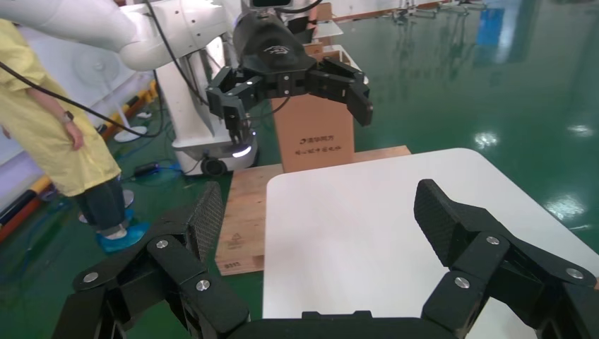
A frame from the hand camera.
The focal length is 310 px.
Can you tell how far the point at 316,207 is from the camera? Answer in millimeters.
585 mm
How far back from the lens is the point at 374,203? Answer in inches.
23.0 in
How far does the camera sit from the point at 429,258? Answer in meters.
0.471 m
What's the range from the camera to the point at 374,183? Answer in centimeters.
63.8 cm
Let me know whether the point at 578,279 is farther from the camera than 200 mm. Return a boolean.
false
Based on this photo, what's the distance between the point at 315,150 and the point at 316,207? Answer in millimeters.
574 mm
